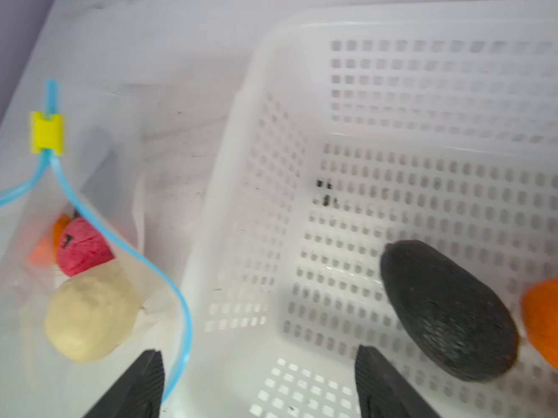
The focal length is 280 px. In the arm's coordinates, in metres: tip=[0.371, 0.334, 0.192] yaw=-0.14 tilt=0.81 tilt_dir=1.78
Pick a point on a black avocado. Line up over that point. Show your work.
Black avocado: at (456, 320)
Going straight down, the gripper lands at: (320, 316)
Gap right in the image ≈ 0.088 m
Gap up in the image ≈ 0.004 m
Image right, in the arm's axes = (cos(yaw), sin(yaw)) = (cos(-0.14), sin(-0.14)) = (0.990, -0.140)
Image up, in the arm's axes = (-sin(yaw), cos(yaw)) = (0.140, 0.990)
Move = gap right × image right + gap up × image up = 0.088 × (0.990, -0.140) + 0.004 × (0.140, 0.990) = (0.088, -0.008) m
Target = tip + move = (0.371, 0.334) + (0.088, -0.008) = (0.459, 0.326) m
Distance to move = √(0.088² + (-0.008)²) = 0.088 m
Lined up before moving (within 0.02 m)? 0.088 ≥ 0.02, so no
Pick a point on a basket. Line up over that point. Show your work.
Basket: at (464, 127)
Going straight down, the gripper lands at: (320, 316)
Gap right in the image ≈ 0.126 m
Gap up in the image ≈ 0.137 m
Image right, in the arm's axes = (cos(yaw), sin(yaw)) = (cos(-0.14), sin(-0.14)) = (0.990, -0.140)
Image up, in the arm's axes = (-sin(yaw), cos(yaw)) = (0.140, 0.990)
Move = gap right × image right + gap up × image up = 0.126 × (0.990, -0.140) + 0.137 × (0.140, 0.990) = (0.144, 0.118) m
Target = tip + move = (0.371, 0.334) + (0.144, 0.118) = (0.515, 0.452) m
Distance to move = √(0.144² + 0.118²) = 0.186 m
Lined up before moving (within 0.02 m)? 0.186 ≥ 0.02, so no
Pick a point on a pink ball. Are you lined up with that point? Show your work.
Pink ball: at (85, 251)
Going straight down, the gripper lands at: (320, 316)
Gap right in the image ≈ -0.206 m
Gap up in the image ≈ 0.055 m
Image right, in the arm's axes = (cos(yaw), sin(yaw)) = (cos(-0.14), sin(-0.14)) = (0.990, -0.140)
Image up, in the arm's axes = (-sin(yaw), cos(yaw)) = (0.140, 0.990)
Move = gap right × image right + gap up × image up = -0.206 × (0.990, -0.140) + 0.055 × (0.140, 0.990) = (-0.196, 0.083) m
Target = tip + move = (0.371, 0.334) + (-0.196, 0.083) = (0.175, 0.417) m
Distance to move = √((-0.196)² + 0.083²) = 0.213 m
Lined up (within 0.02 m)? 0.213 ≥ 0.02, so no
